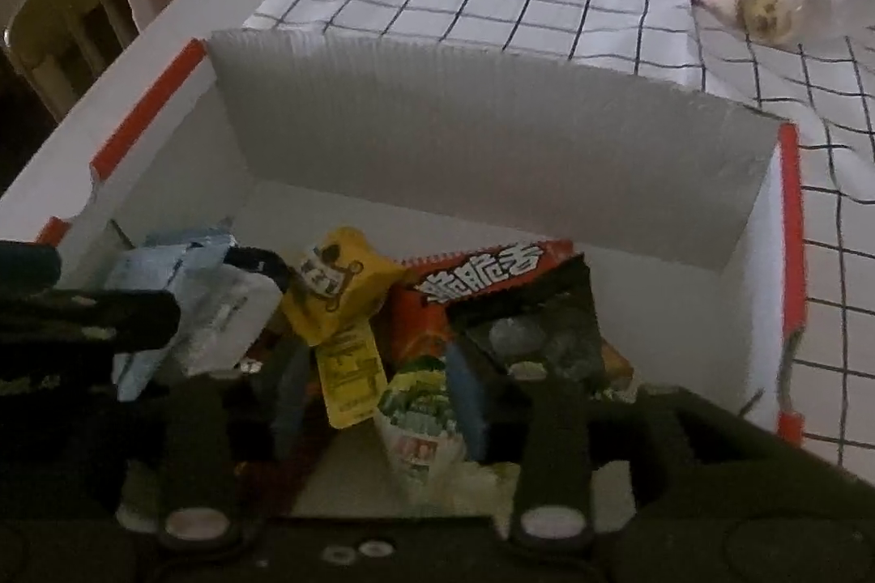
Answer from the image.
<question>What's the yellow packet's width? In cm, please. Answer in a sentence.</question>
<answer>Edge to edge, the yellow packet spans 2.7 centimetres.</answer>
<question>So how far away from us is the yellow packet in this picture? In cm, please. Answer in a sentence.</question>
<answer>From the viewpoint of this photo, the yellow packet is 24.7 centimetres away.</answer>
